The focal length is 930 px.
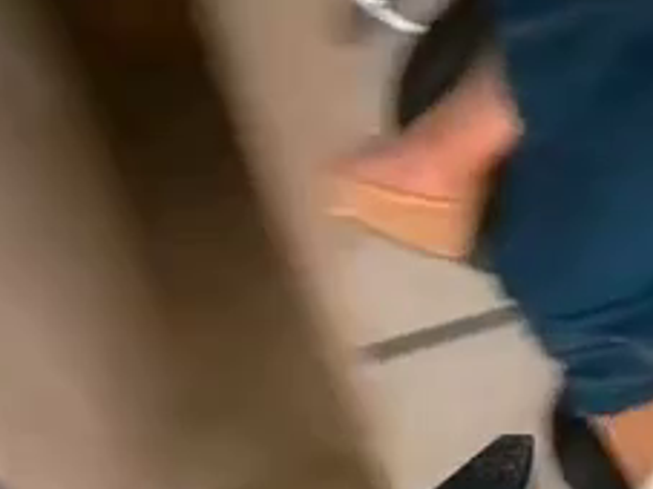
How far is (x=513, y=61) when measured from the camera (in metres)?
0.706

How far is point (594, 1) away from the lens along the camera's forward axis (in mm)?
646

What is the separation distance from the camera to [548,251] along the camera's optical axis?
0.779 meters

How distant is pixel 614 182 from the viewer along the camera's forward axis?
698mm

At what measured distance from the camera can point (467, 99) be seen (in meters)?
0.790

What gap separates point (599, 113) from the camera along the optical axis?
681 mm

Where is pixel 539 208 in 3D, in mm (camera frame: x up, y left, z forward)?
(31, -176, 763)

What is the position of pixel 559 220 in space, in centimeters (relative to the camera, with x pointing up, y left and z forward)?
(2.1, -19.1, 75.2)

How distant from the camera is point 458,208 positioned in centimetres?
81.1

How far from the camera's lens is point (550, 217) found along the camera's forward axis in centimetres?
75.8

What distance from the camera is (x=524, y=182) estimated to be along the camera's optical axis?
29.94 inches
